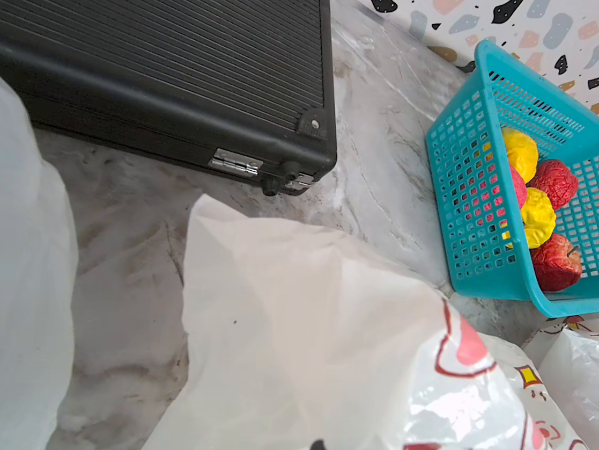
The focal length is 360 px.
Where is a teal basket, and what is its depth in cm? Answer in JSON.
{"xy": [508, 96], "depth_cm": 42.6}
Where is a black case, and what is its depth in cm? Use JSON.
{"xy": [154, 31], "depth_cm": 20.2}
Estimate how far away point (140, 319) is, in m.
0.218
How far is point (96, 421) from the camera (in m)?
0.195
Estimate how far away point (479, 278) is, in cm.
35.8
